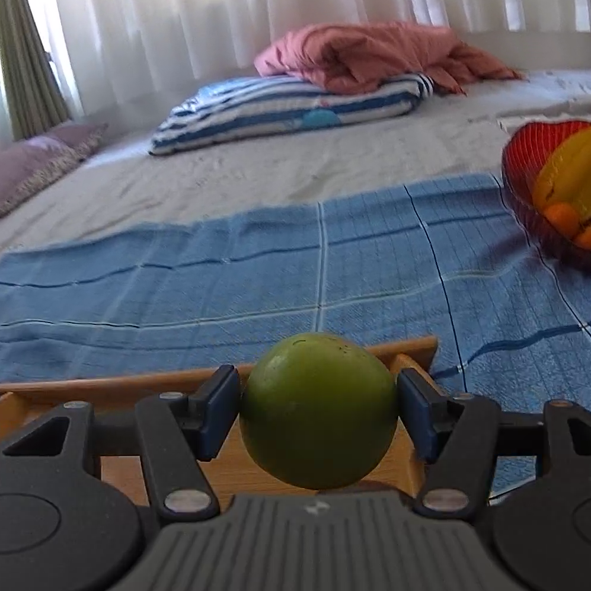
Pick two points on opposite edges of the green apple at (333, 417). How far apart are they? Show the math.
True span ~ 4.5 cm
Edge pixels: (244, 387), (393, 437)
Apparent span = sqrt((393 - 244)**2 + (437 - 387)**2) = 157 px
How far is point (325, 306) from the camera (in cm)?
38.0
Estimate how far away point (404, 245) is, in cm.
43.7
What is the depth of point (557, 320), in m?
0.298
